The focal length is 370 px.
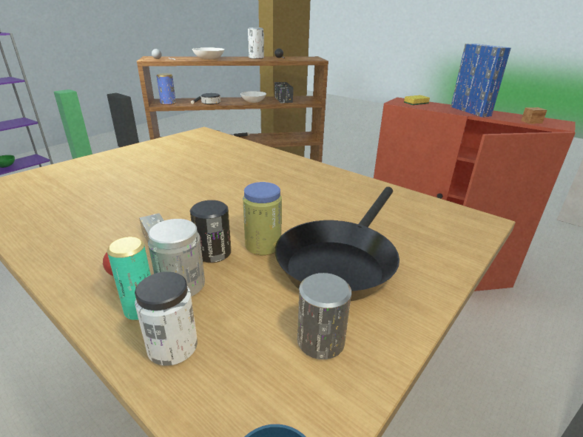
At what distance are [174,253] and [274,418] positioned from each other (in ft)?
0.95

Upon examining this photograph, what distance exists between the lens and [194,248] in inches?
24.63

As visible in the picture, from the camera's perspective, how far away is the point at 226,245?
2.464 feet

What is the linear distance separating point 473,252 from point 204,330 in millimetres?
585

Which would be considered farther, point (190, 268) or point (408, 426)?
point (408, 426)

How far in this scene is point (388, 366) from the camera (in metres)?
0.54

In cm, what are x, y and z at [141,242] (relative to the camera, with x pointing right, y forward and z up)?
(-23.1, 57.3, -3.8)

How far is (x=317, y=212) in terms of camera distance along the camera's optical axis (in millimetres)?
951

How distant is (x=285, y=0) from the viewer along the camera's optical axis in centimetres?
191.6

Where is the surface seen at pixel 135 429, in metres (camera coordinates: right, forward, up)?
(-0.472, 1.123, -0.641)

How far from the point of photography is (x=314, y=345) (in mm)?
534

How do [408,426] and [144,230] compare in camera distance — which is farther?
[408,426]

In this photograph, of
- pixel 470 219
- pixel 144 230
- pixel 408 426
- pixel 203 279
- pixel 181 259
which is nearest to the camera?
pixel 181 259

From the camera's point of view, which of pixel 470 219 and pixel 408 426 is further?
pixel 408 426

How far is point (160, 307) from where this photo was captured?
48.0cm

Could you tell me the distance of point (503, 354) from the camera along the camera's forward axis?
1401 mm

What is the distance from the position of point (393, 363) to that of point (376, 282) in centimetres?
18.1

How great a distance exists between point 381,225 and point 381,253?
0.510 ft

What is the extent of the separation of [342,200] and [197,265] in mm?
496

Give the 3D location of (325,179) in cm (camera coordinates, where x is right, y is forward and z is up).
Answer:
(10.5, 113.9, 12.0)

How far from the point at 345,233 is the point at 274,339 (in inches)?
12.55

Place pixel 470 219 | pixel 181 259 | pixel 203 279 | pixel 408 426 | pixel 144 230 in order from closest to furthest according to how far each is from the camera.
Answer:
1. pixel 181 259
2. pixel 203 279
3. pixel 144 230
4. pixel 470 219
5. pixel 408 426

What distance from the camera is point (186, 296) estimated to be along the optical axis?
51.3 cm
